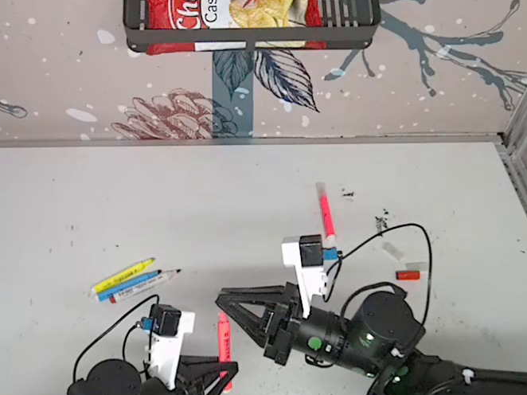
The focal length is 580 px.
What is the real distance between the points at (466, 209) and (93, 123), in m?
0.780
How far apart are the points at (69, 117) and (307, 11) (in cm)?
57.1
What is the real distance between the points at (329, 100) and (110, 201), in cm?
49.9
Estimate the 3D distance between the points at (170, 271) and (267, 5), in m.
0.475
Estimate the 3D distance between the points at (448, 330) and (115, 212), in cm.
62.7
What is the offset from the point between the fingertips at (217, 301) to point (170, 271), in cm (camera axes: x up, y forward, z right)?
-0.4, 30.0, -7.8
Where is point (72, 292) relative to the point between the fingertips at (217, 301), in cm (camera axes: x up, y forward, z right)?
-3.8, 28.0, -24.8
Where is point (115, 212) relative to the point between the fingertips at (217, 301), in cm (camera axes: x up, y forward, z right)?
9.7, 39.4, -19.1
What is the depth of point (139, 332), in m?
0.666
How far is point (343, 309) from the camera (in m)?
0.671
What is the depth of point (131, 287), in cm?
99.4
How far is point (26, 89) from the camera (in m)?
1.180
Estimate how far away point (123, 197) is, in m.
1.138
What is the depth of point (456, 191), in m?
1.171
